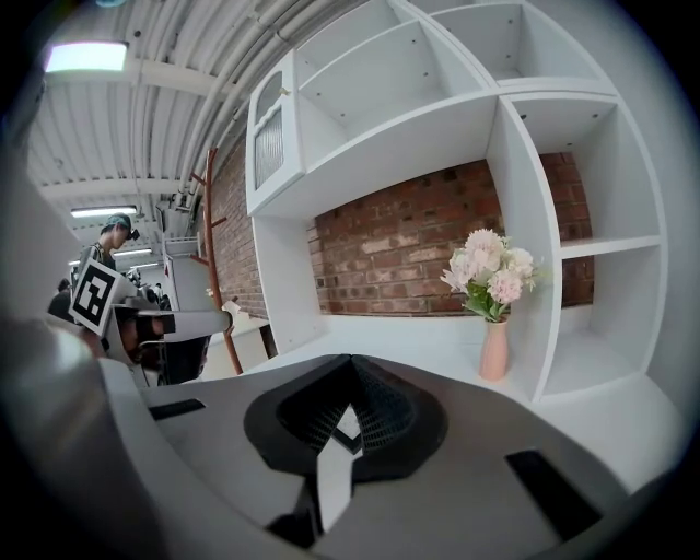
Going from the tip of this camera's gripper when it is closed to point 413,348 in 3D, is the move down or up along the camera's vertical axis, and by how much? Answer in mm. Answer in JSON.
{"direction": "down", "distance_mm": 171}

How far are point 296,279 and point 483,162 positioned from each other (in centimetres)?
78.4

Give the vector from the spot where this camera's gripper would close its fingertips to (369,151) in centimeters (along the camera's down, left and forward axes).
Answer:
(-31.3, -4.4, 19.5)

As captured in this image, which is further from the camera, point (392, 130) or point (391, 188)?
point (391, 188)

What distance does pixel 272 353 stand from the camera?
107.9 centimetres

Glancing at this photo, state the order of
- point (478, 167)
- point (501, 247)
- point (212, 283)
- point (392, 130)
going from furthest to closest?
point (212, 283), point (478, 167), point (392, 130), point (501, 247)

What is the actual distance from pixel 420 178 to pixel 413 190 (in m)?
0.047

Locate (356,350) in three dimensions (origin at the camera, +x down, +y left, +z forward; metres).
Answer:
(0.251, -0.015, 0.525)

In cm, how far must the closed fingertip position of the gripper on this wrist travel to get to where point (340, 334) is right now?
60.2

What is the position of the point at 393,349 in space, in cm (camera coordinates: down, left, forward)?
(23.3, -13.0, 48.8)

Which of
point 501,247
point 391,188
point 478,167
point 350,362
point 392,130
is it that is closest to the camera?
point 350,362

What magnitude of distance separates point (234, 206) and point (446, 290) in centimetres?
184.4

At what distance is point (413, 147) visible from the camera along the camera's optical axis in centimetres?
29.3

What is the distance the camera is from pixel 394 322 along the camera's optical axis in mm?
540

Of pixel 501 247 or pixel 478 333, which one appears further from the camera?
pixel 478 333

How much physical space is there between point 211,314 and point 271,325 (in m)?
0.422

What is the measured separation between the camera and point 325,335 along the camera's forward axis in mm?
693

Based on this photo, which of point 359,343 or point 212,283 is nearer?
point 359,343

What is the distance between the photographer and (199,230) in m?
2.390

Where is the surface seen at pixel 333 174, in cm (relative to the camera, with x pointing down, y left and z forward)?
(-25.2, 4.6, 37.6)

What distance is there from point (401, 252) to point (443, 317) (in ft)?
0.855

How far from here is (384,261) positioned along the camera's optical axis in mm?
616

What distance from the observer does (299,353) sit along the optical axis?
55.6 cm

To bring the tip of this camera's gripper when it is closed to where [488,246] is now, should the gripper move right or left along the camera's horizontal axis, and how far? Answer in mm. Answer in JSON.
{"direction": "right", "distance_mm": 213}

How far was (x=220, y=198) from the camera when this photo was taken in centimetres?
163.5

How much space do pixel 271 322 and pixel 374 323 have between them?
0.366 meters

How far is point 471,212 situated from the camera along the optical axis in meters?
0.429
